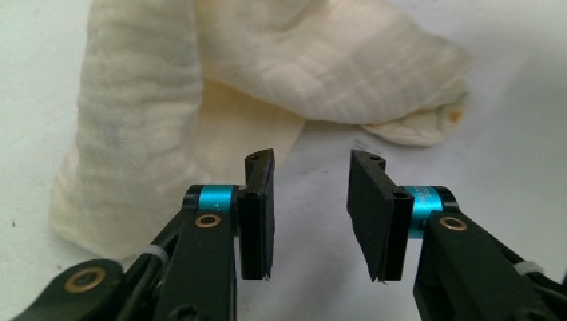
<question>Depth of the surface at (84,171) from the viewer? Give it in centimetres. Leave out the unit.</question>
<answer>9.1</answer>
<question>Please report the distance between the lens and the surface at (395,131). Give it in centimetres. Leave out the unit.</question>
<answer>16.4</answer>
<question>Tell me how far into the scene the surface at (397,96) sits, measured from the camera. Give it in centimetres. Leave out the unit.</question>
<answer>16.2</answer>
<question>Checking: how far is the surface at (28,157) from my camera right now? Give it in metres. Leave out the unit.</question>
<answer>0.148</answer>
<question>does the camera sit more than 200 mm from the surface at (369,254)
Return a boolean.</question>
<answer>false</answer>
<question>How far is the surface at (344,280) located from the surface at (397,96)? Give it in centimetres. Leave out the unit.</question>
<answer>10.2</answer>
